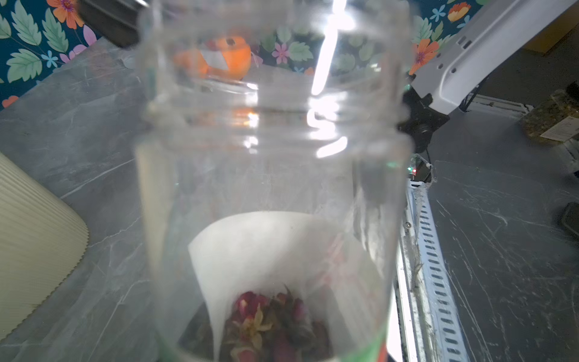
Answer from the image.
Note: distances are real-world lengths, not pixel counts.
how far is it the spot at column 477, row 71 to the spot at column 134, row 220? 502 mm
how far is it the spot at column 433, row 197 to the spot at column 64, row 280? 619 mm
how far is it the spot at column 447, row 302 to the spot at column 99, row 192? 575 mm
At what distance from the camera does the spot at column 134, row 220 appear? 316 mm
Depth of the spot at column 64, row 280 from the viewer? 266 mm
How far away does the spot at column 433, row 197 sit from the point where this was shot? 407 mm
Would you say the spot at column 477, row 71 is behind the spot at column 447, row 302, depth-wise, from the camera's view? No
